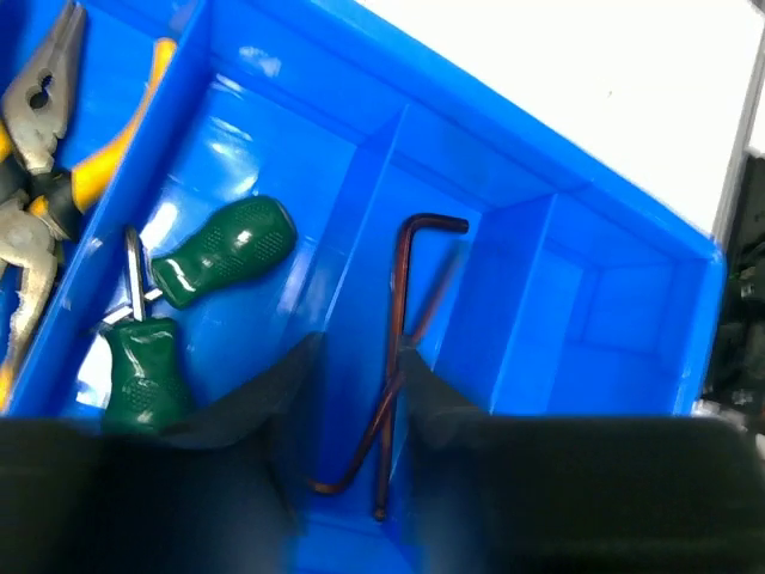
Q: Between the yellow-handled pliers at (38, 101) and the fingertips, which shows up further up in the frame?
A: the yellow-handled pliers at (38, 101)
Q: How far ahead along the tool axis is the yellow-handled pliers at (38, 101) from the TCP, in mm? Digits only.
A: 91
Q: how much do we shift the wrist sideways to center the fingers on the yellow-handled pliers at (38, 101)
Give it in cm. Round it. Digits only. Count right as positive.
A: -13
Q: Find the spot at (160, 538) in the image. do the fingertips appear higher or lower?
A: higher
